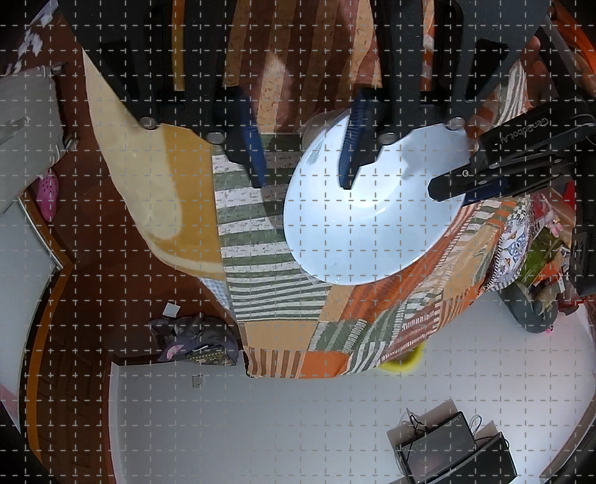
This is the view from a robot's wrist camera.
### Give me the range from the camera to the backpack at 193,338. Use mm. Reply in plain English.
About 994mm from the camera.

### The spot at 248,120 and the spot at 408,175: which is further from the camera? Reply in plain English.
The spot at 408,175 is more distant.

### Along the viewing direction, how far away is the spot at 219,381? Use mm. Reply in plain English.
About 1184mm.

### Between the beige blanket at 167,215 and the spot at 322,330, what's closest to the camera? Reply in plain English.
The beige blanket at 167,215 is nearer.

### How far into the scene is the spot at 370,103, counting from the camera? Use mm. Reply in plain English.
Approximately 62mm.

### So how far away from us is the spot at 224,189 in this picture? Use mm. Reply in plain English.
Maybe 154mm.

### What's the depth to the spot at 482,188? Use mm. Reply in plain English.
Depth: 148mm.

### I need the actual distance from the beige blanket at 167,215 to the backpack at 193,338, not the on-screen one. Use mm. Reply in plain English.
My estimate is 1078mm.

